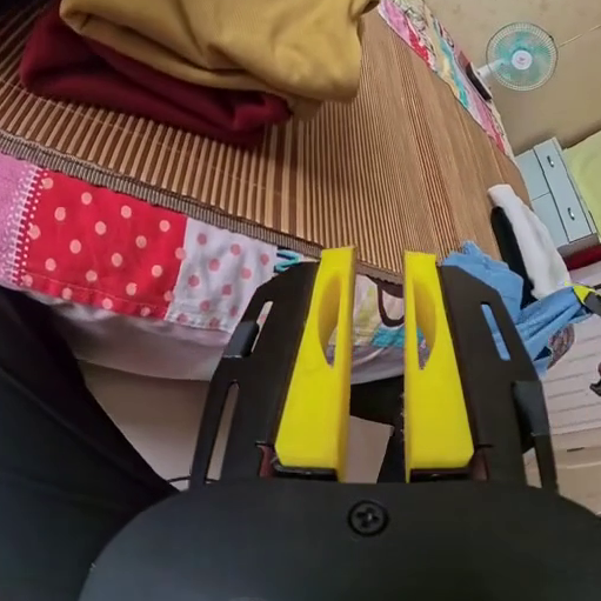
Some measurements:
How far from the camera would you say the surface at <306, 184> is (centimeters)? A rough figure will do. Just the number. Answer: 42
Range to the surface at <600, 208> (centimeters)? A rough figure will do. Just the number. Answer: 186
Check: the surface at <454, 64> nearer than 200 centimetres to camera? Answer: Yes
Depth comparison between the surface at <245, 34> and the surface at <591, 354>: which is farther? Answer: surface at <591, 354>
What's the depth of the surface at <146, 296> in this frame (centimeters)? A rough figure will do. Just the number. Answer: 30
